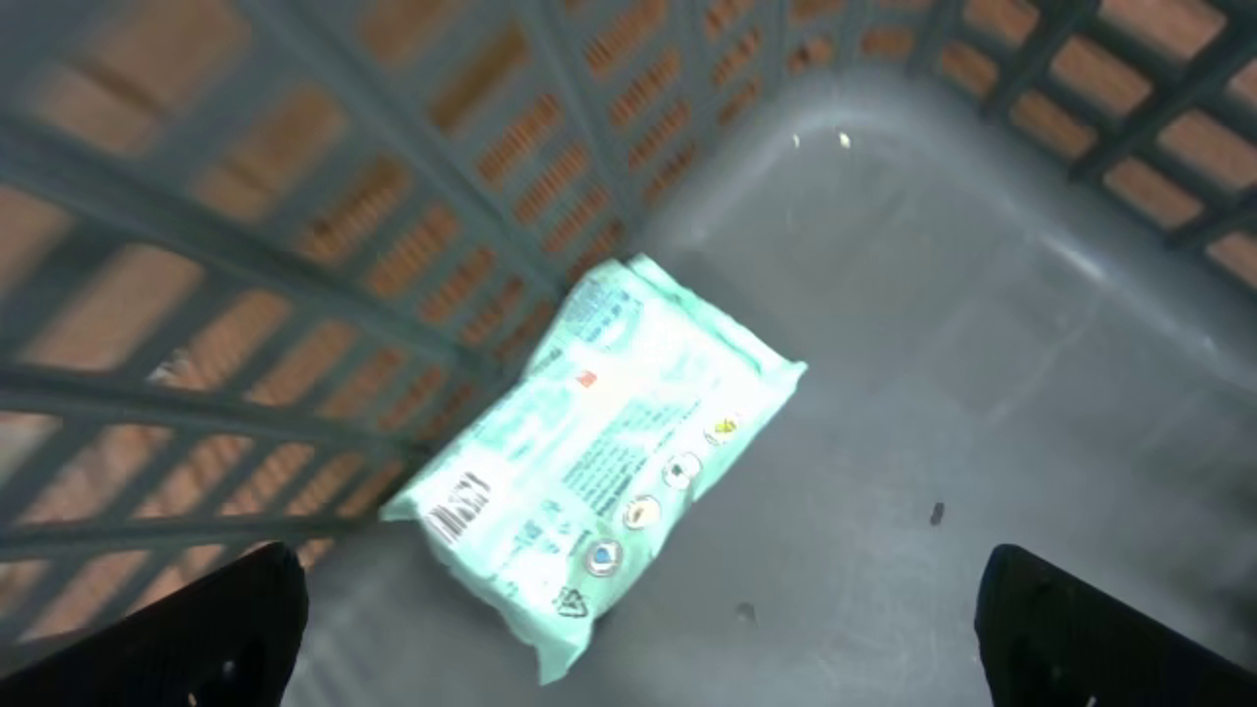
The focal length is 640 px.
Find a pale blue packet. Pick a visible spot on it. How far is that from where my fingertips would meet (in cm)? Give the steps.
Where the fingertips would meet: at (624, 581), depth ≈ 9.5 cm
Pale blue packet: at (556, 491), depth ≈ 21.1 cm
Ahead = object depth - fingertip depth = 21.1 - 9.5 = 11.6 cm
Right of the fingertips ≈ -2.4 cm
Down from the fingertips ≈ 1.1 cm
Total distance = √(ahead² + right² + down²) = √(11.6² + (-2.4)² + 1.1²) = 11.9 cm
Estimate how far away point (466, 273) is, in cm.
17.6
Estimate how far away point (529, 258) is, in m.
0.193
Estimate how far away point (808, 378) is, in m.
0.224
